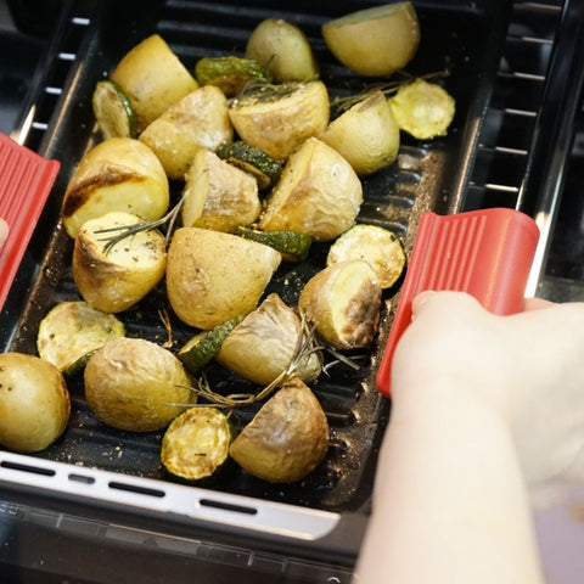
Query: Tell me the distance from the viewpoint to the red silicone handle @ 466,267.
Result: 0.633 meters.
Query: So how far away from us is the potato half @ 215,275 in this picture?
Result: The potato half @ 215,275 sits about 0.699 meters away.
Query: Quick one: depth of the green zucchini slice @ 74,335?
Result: Roughly 0.731 meters.
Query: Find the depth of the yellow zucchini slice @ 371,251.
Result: The camera is 0.728 meters from the yellow zucchini slice @ 371,251.
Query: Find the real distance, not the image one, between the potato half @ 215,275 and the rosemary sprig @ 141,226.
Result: They're about 0.050 meters apart.
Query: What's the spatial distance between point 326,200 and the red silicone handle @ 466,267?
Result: About 0.113 meters apart.
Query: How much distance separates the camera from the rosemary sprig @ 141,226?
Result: About 0.717 meters from the camera.
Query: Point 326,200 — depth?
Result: Approximately 0.720 meters.
